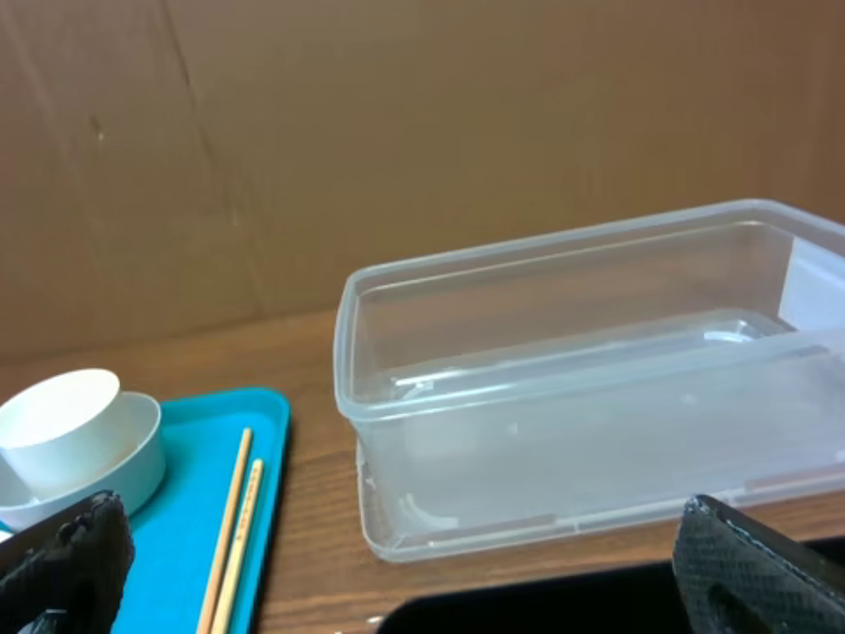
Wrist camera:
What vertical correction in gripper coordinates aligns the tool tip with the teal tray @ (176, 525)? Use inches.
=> The TCP, moving up or down in the gripper frame to center on the teal tray @ (176, 525), needs to go 8.1 in down.
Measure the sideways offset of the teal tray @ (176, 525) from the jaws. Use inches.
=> Roughly 5.7 in left for the teal tray @ (176, 525).
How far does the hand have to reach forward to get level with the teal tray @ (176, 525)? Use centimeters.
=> It's 20.5 cm.
